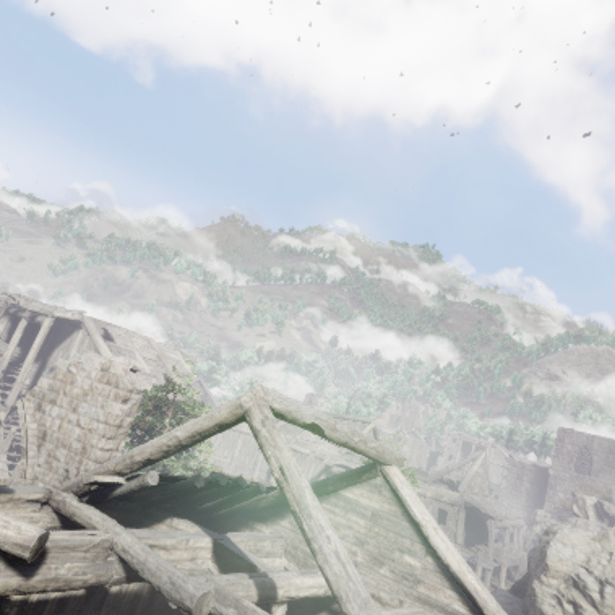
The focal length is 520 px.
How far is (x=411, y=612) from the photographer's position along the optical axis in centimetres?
1012

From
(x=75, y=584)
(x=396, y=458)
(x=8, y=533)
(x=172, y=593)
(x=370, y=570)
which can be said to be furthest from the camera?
(x=396, y=458)

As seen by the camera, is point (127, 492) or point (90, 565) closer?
point (90, 565)

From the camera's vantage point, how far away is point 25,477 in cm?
1369

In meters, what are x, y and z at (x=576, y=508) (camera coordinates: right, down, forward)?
(21.27, 15.80, 39.90)

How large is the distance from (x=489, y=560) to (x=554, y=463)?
89.9 ft

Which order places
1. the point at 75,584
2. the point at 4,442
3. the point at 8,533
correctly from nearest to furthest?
the point at 8,533 < the point at 75,584 < the point at 4,442

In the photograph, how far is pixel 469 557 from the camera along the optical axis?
105 feet

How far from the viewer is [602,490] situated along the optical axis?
166 ft

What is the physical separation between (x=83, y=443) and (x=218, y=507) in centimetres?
374

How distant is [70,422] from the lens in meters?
14.0

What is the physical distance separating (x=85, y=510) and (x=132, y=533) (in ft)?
4.30

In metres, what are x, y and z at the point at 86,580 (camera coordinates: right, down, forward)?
(-3.64, 4.56, 9.20)

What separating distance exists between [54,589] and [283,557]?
18.5 ft

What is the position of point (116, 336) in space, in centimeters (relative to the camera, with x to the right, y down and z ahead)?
(-1151, 178, 3279)

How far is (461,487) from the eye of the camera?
34.2 metres

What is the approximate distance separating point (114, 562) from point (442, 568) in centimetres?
641

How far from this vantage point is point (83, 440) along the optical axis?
1370 centimetres

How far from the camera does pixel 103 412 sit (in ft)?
45.1

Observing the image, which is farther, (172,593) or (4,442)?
(4,442)

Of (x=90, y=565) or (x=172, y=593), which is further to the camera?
(x=90, y=565)

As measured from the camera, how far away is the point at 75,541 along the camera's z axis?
355 inches

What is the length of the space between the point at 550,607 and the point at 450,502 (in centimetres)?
1607
